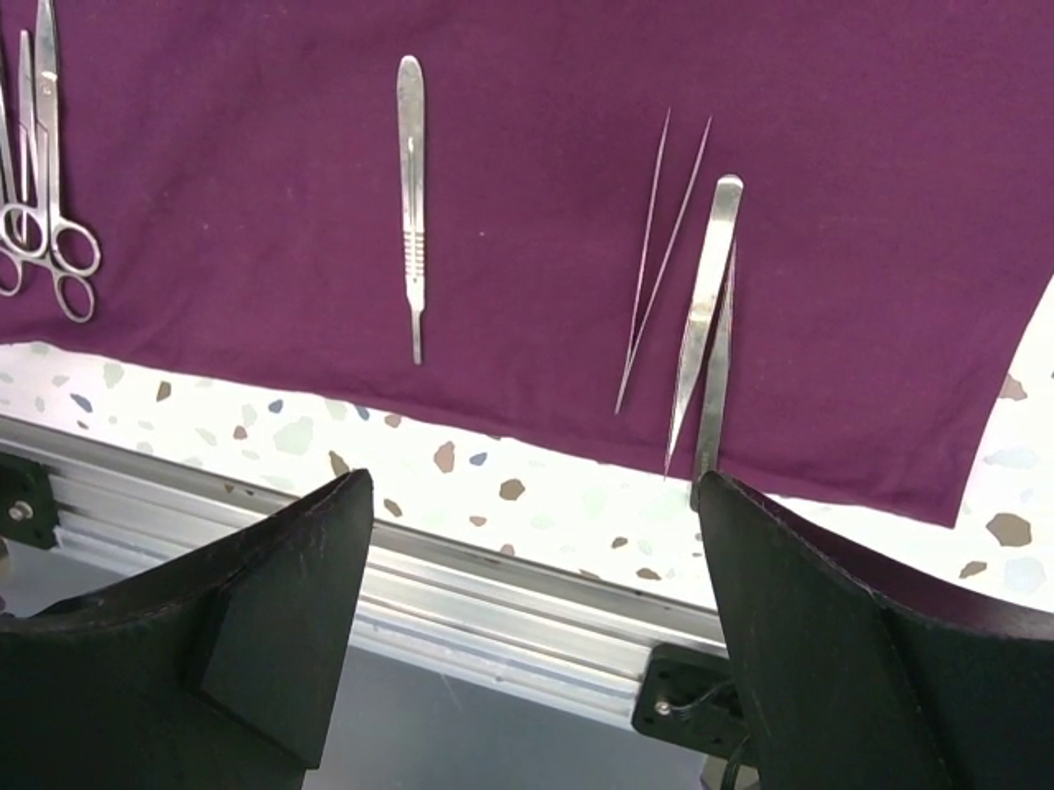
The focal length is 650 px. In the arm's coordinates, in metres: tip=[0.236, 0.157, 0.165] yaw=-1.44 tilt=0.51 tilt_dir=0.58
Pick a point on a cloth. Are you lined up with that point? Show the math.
Cloth: at (883, 127)
Going straight down, the gripper lands at: (620, 308)
Offset right in the picture ≈ 0.093 m
Offset up in the picture ≈ 0.076 m
Picture right, in the arm's axes = (cos(yaw), sin(yaw)) = (cos(-1.44), sin(-1.44)) = (0.130, -0.991)
Picture up, in the arm's axes = (-sin(yaw), cos(yaw)) = (0.991, 0.130)
Move = offset right × picture right + offset up × picture up = 0.093 × (0.130, -0.991) + 0.076 × (0.991, 0.130) = (0.087, -0.082) m
New position = tip + move = (0.236, 0.157) + (0.087, -0.082) = (0.323, 0.075) m
Length of the move = √(0.087² + (-0.082)²) = 0.120 m
Lined up (within 0.02 m)? 0.120 ≥ 0.02, so no
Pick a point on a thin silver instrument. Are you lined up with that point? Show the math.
Thin silver instrument: at (412, 81)
Going straight down, the gripper lands at: (620, 308)
Offset right in the picture ≈ -0.090 m
Offset up in the picture ≈ 0.092 m
Picture right, in the arm's axes = (cos(yaw), sin(yaw)) = (cos(-1.44), sin(-1.44)) = (0.130, -0.991)
Picture up, in the arm's axes = (-sin(yaw), cos(yaw)) = (0.991, 0.130)
Move = offset right × picture right + offset up × picture up = -0.090 × (0.130, -0.991) + 0.092 × (0.991, 0.130) = (0.079, 0.101) m
New position = tip + move = (0.236, 0.157) + (0.079, 0.101) = (0.315, 0.258) m
Length of the move = √(0.079² + 0.101²) = 0.128 m
Lined up (within 0.02 m)? 0.128 ≥ 0.02, so no
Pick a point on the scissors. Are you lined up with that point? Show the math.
Scissors: at (35, 226)
Going straight down, the gripper lands at: (620, 308)
Offset right in the picture ≈ -0.310 m
Offset up in the picture ≈ 0.028 m
Picture right, in the arm's axes = (cos(yaw), sin(yaw)) = (cos(-1.44), sin(-1.44)) = (0.130, -0.991)
Picture up, in the arm's axes = (-sin(yaw), cos(yaw)) = (0.991, 0.130)
Move = offset right × picture right + offset up × picture up = -0.310 × (0.130, -0.991) + 0.028 × (0.991, 0.130) = (-0.013, 0.311) m
New position = tip + move = (0.236, 0.157) + (-0.013, 0.311) = (0.223, 0.468) m
Length of the move = √((-0.013)² + 0.311²) = 0.311 m
Lined up (within 0.02 m)? 0.311 ≥ 0.02, so no
